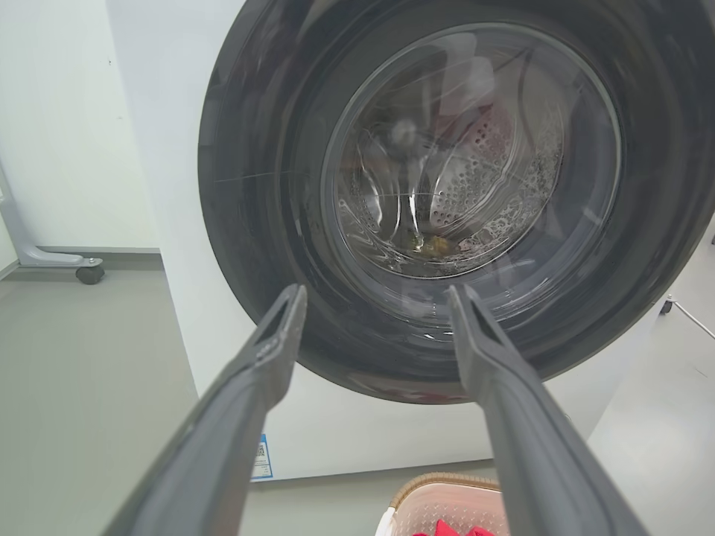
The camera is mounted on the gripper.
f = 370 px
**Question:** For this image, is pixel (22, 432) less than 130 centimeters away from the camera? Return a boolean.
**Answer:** true

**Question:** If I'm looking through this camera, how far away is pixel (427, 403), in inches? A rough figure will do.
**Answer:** Close to 18 inches.

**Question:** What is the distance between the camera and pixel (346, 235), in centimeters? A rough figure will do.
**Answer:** 39 centimeters or so.

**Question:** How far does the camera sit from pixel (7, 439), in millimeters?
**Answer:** Somewhere near 531 millimeters.

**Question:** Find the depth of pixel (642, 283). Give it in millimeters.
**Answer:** Around 374 millimeters.

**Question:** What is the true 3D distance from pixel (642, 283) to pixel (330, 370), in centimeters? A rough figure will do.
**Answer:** roughly 36 centimeters

